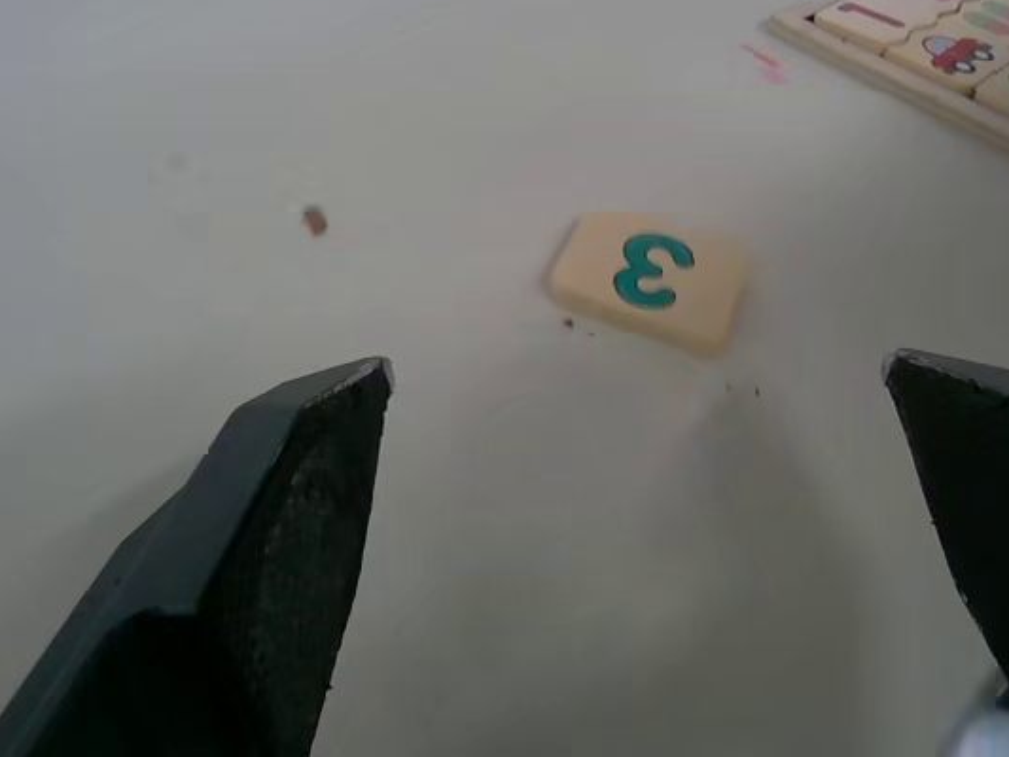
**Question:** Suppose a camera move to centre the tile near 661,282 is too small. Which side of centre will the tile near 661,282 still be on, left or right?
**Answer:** right

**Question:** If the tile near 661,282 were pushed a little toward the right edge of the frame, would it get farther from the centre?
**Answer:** yes

